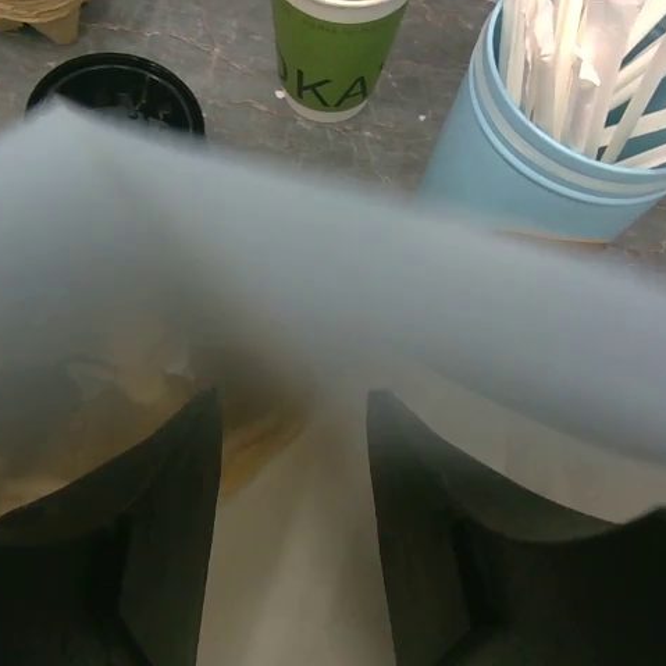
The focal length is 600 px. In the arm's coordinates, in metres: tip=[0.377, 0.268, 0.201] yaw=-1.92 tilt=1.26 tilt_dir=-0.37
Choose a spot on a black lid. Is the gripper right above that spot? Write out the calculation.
Black lid: pixel (120, 85)
Where the gripper would land: (276, 491)
Gap right in the picture ≈ -0.091 m
Gap up in the picture ≈ 0.211 m
Picture right, in the arm's axes = (cos(yaw), sin(yaw)) = (cos(-1.92), sin(-1.92)) = (-0.342, -0.940)
Picture up, in the arm's axes = (-sin(yaw), cos(yaw)) = (0.940, -0.342)
Move = gap right × picture right + gap up × picture up = -0.091 × (-0.342, -0.940) + 0.211 × (0.940, -0.342) = (0.229, 0.013) m
Goal = tip + move = (0.377, 0.268) + (0.229, 0.013) = (0.606, 0.281) m
Distance to move = √(0.229² + 0.013²) = 0.229 m
Lined up (within 0.02 m)? 0.229 ≥ 0.02, so no
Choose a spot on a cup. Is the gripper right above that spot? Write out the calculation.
Cup: pixel (334, 32)
Where the gripper would land: (276, 491)
Gap right in the picture ≈ 0.026 m
Gap up in the picture ≈ 0.228 m
Picture right, in the arm's axes = (cos(yaw), sin(yaw)) = (cos(-1.92), sin(-1.92)) = (-0.342, -0.940)
Picture up, in the arm's axes = (-sin(yaw), cos(yaw)) = (0.940, -0.342)
Move = gap right × picture right + gap up × picture up = 0.026 × (-0.342, -0.940) + 0.228 × (0.940, -0.342) = (0.205, -0.102) m
Goal = tip + move = (0.377, 0.268) + (0.205, -0.102) = (0.582, 0.166) m
Distance to move = √(0.205² + (-0.102)²) = 0.229 m
Lined up (within 0.02 m)? 0.229 ≥ 0.02, so no
